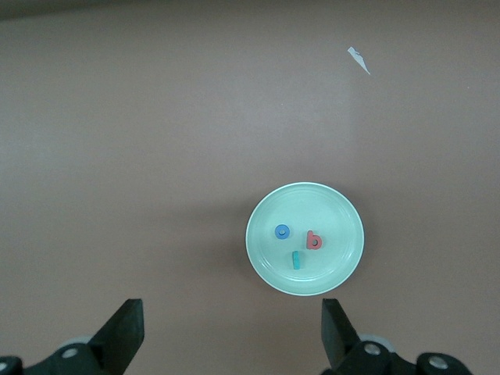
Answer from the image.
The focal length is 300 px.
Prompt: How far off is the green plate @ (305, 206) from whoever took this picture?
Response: That's 51.8 cm.

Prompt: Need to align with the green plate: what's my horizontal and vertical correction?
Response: 10.0 cm right and 0.4 cm up.

